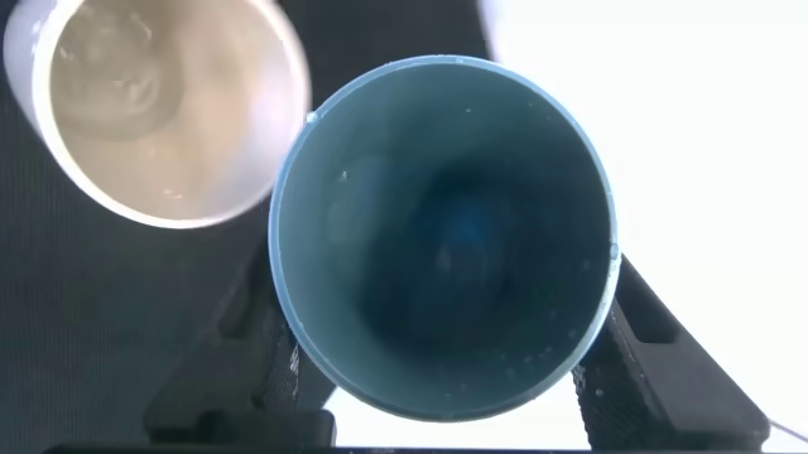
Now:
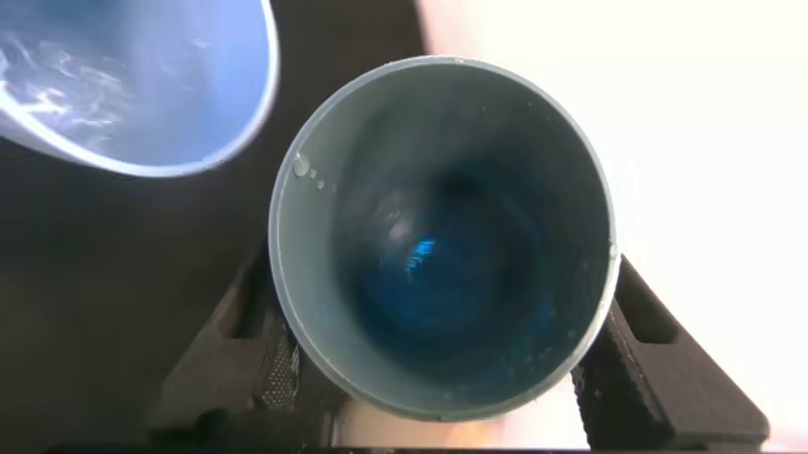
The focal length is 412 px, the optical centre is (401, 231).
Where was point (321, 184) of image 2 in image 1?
moved
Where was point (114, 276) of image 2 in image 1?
out of view
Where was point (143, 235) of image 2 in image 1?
out of view
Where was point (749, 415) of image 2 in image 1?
on the gripper
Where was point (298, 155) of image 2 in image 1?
moved
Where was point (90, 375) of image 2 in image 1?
out of view
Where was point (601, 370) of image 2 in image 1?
on the gripper
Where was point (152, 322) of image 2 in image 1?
out of view
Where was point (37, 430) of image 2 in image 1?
out of view
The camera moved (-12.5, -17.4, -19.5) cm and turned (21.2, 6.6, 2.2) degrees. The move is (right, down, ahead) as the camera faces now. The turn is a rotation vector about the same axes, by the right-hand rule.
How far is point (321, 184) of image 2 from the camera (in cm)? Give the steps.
Same point in image 1: it moved, so can't triangulate
Depth: about 9.0 cm
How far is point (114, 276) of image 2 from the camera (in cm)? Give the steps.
Same point in image 1: out of view, so can't triangulate
Depth: about 18.8 cm
